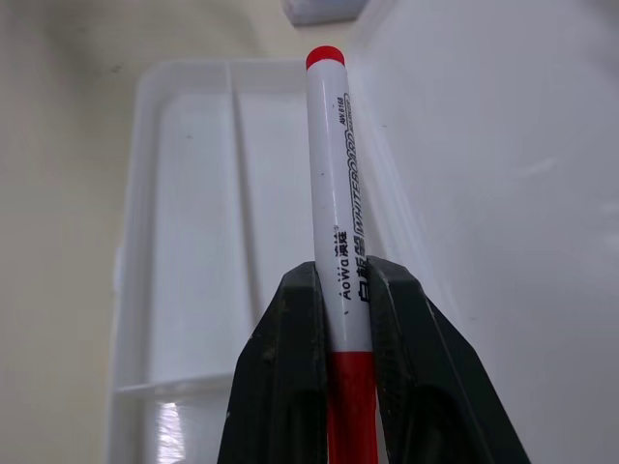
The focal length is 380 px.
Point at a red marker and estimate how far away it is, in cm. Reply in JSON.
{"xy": [334, 174], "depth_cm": 9.9}
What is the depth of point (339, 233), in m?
0.09
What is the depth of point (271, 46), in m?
0.22
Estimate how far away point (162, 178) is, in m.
0.16
